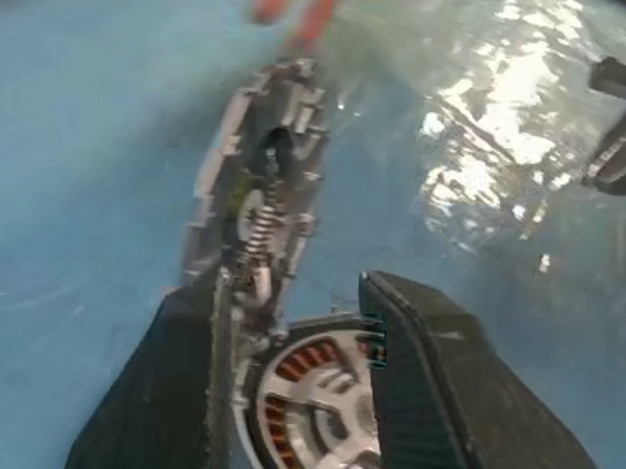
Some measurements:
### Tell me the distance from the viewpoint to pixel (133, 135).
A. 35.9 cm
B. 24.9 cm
A

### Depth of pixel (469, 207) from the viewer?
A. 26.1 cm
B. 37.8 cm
B

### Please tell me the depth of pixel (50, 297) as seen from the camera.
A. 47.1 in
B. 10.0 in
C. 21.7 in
B

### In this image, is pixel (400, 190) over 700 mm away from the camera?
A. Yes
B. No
B

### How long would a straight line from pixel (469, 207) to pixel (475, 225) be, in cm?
1.6 cm

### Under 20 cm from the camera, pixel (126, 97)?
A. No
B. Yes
A

